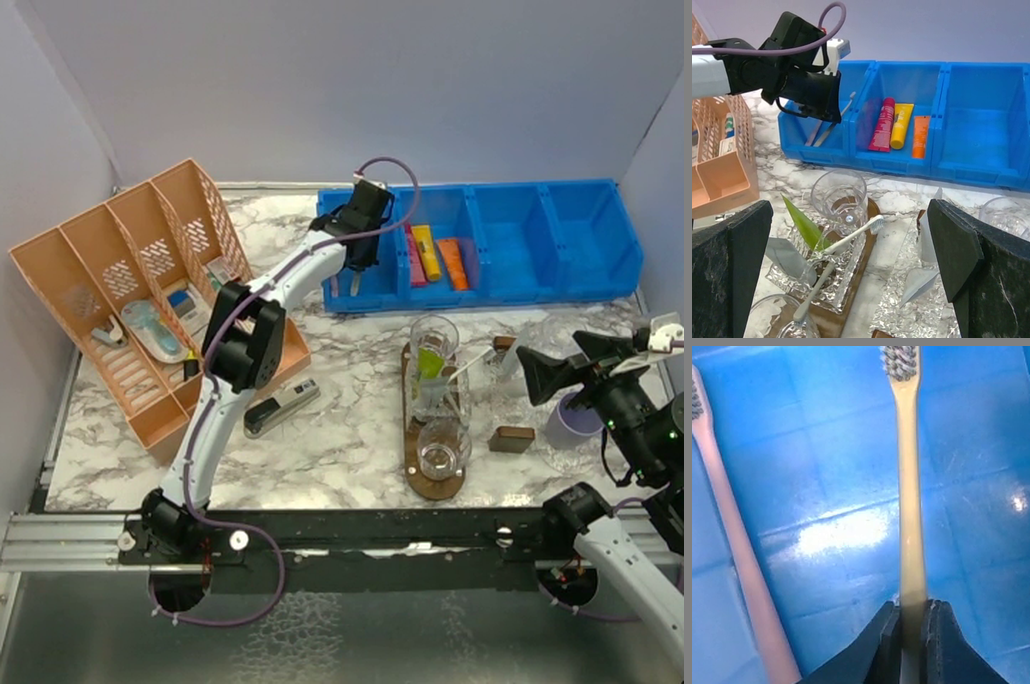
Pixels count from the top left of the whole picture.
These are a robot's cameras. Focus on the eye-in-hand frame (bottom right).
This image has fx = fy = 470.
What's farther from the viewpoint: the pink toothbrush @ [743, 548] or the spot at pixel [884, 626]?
the pink toothbrush @ [743, 548]

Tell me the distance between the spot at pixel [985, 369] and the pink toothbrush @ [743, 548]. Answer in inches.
4.2in

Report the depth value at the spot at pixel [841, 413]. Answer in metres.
0.173m

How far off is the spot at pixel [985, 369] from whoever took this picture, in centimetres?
16.3cm

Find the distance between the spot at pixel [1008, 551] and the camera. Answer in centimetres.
16.5cm

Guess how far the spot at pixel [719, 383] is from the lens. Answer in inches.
7.0in

